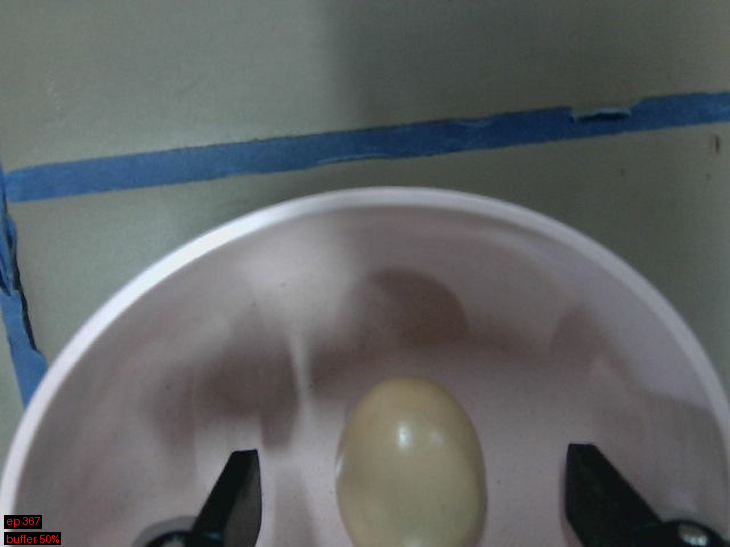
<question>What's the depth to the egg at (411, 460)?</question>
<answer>14.5 cm</answer>
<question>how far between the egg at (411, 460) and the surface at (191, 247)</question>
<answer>9.0 cm</answer>
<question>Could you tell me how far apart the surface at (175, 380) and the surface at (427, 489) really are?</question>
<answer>7.6 cm</answer>
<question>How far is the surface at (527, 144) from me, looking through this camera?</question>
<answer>16.3 cm</answer>
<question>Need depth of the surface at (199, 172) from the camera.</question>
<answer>15.7 cm</answer>
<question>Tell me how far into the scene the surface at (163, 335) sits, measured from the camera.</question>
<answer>14.0 cm</answer>
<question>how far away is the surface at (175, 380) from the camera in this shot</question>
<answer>14.8 cm</answer>
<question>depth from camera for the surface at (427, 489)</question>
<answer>14.5 cm</answer>
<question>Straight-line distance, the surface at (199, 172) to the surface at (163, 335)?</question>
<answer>5.0 cm</answer>
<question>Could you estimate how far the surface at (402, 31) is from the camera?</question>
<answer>15.4 cm</answer>
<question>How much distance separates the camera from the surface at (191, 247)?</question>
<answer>16.0 cm</answer>
